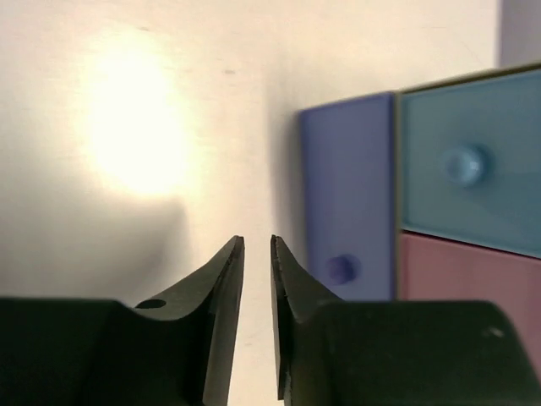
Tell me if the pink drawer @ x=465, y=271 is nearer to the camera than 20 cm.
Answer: Yes
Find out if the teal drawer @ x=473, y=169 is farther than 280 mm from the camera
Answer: No
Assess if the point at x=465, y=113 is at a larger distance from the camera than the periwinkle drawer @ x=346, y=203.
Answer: No
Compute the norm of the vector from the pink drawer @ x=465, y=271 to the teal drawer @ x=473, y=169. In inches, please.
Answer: 1.8 in
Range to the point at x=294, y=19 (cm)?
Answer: 22.8 cm
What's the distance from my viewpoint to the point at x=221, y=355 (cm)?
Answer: 8.2 cm
